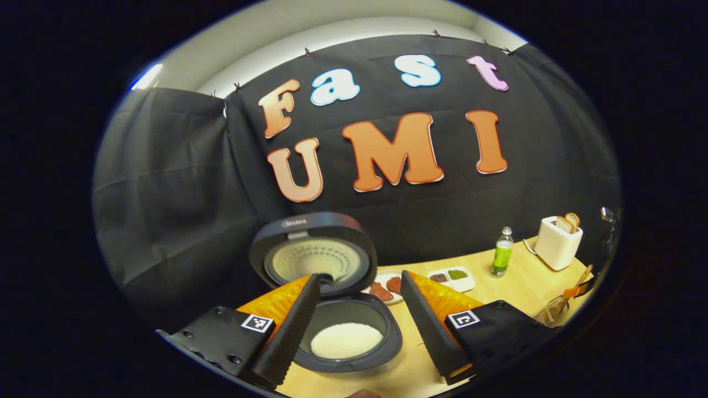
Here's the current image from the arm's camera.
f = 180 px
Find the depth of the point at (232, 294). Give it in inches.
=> 23.4 in
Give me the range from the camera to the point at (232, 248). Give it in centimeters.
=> 70.1 cm
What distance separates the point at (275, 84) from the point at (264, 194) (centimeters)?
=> 74.6 cm
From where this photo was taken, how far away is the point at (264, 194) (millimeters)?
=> 919 mm
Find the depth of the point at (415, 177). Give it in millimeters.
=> 635 mm
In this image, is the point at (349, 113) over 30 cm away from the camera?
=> Yes
